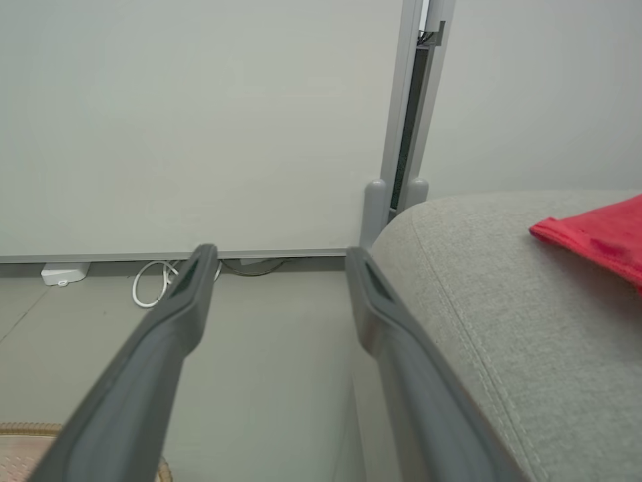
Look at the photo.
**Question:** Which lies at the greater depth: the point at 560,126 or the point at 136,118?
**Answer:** I think the point at 560,126.

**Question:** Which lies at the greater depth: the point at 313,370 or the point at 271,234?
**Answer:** I think the point at 271,234.

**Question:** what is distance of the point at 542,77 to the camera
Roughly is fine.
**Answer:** It's about 0.56 m away.

